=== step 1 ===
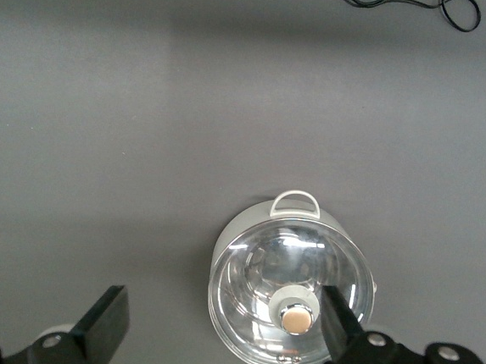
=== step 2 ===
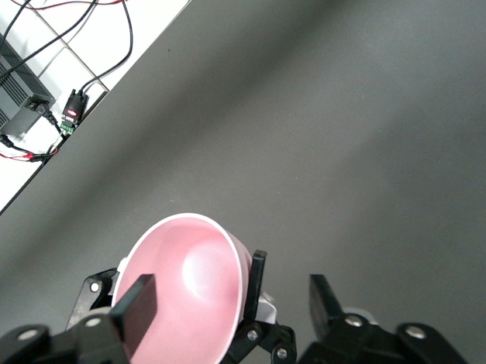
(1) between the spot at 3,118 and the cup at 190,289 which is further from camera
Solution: the spot at 3,118
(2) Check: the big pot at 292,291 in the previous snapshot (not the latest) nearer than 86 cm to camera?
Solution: yes
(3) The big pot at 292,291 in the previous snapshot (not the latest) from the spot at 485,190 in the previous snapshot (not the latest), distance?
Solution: 42.2 cm
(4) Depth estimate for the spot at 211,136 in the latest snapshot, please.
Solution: 56.8 cm
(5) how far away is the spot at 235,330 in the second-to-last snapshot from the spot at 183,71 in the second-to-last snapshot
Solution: 42.1 cm
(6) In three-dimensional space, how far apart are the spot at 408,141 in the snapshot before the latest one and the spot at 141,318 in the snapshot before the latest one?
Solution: 58.5 cm
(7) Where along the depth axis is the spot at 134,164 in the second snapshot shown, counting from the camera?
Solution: 60.0 cm
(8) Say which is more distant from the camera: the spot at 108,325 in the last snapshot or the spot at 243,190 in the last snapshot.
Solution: the spot at 243,190 in the last snapshot
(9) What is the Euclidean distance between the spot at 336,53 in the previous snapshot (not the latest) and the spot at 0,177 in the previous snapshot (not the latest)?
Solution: 62.7 cm
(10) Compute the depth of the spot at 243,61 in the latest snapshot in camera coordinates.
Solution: 54.3 cm
